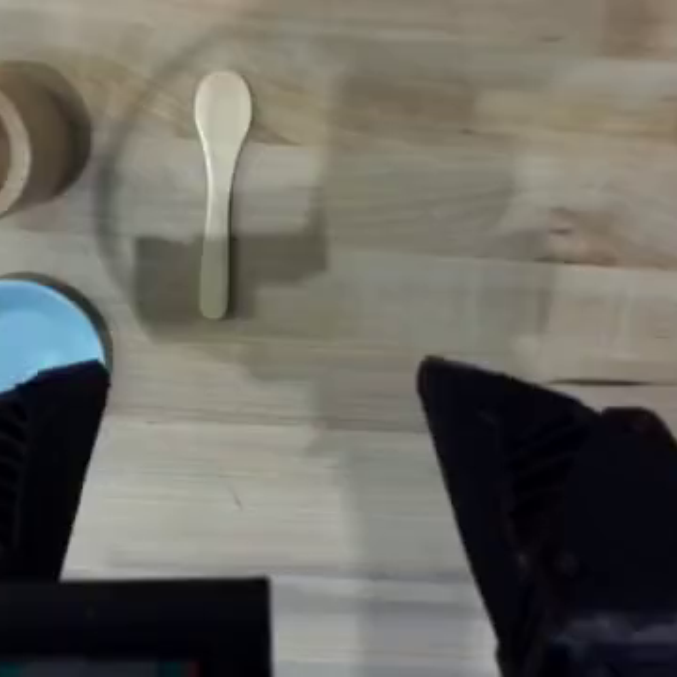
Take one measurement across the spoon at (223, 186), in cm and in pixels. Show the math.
Physical span ~ 10.8 cm
Endpoints: (223, 72), (223, 316)
Apparent span = 316 - 72 = 244 px
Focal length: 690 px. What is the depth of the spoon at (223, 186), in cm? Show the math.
Depth = focal length * physical span / apparent span = 690 * 10.8 / 244 = 30.5 cm
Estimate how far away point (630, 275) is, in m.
0.321
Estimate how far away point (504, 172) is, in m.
0.307
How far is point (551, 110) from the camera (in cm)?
30.0
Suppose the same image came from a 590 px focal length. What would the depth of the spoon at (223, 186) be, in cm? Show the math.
Depth = focal length * physical span / apparent span = 590 * 10.8 / 244 = 26.1 cm
